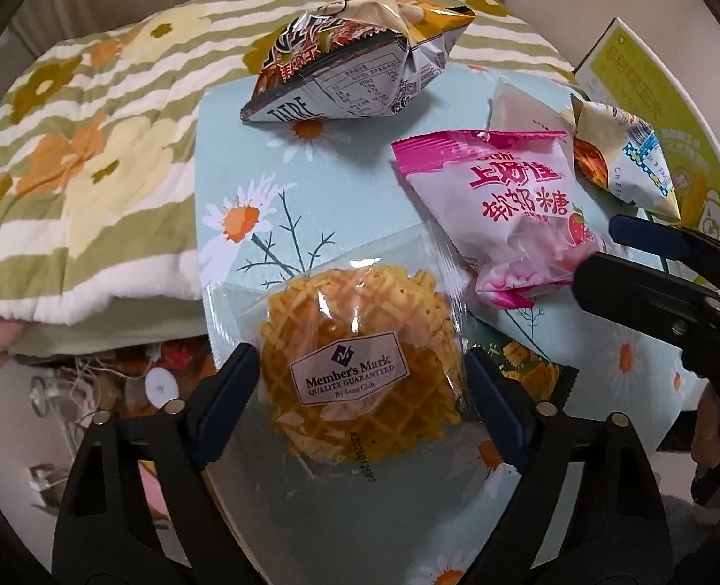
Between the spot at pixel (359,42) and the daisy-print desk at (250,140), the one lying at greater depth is the daisy-print desk at (250,140).
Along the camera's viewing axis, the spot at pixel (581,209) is 4 inches out.
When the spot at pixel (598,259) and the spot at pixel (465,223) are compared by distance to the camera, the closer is the spot at pixel (598,259).
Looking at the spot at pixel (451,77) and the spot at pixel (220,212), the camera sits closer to the spot at pixel (220,212).
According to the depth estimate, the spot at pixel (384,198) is 6 inches from the camera.
